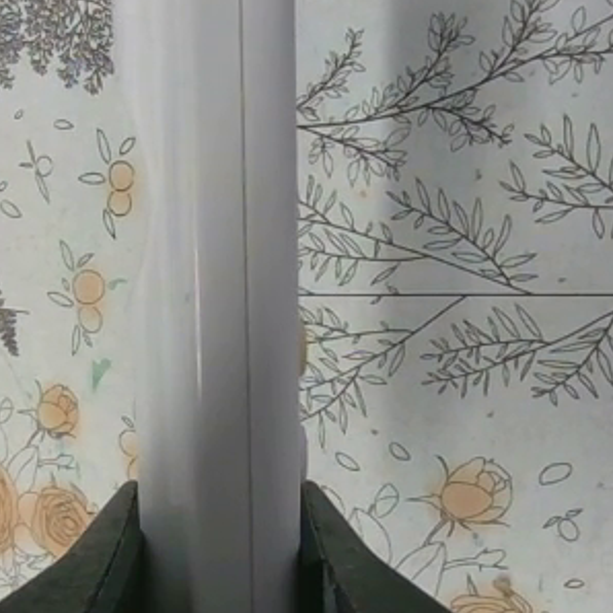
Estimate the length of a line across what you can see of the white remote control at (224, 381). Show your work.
Actual size ≈ 1.9 cm
Edges: (136, 384), (297, 380)
Size in the image = √((297 - 136)² + (384 - 380)²) = 161 px
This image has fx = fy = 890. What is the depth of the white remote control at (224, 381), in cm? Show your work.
Distance = focal length × actual size / size in the image = 890 × 1.9 / 161 = 10.5 cm
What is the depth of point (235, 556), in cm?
10.3
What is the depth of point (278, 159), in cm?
9.9
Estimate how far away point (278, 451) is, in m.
0.103
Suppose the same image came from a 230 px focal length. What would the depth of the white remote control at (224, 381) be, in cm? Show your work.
Distance = focal length × actual size / size in the image = 230 × 1.9 / 161 = 2.7 cm
